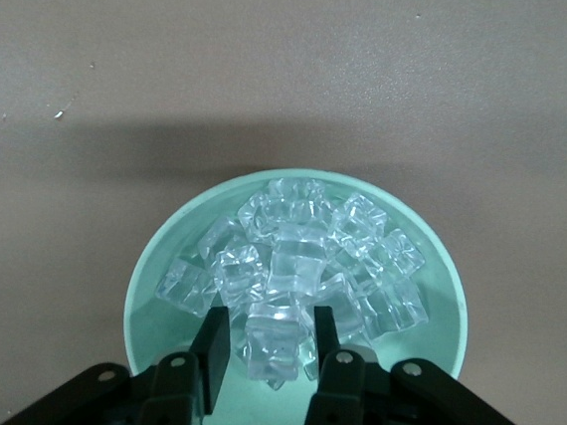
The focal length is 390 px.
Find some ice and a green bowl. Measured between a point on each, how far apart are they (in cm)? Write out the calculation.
Ice: at (188, 288), depth ≈ 16.6 cm
Green bowl: at (157, 329), depth ≈ 16.4 cm
Offset across the image ≈ 2.2 cm
Depth offset = 16.6 - 16.4 = 0.2 cm
Distance = √(offset across the image² + depth offset²) = √(2.2² + 0.2²) = 2.2 cm
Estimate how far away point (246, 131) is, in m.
0.19
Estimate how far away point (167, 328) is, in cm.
16.8
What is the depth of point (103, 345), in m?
0.21
